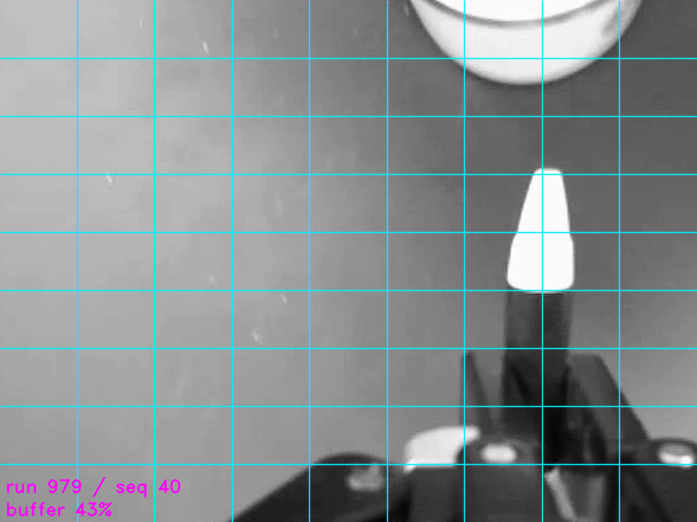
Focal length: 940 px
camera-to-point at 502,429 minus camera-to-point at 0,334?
-253 mm
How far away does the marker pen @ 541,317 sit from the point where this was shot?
158 mm
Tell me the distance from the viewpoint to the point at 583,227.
349 mm
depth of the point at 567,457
161 mm
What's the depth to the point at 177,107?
383 mm
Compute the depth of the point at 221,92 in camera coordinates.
380 mm
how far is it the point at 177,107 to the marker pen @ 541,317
257 mm
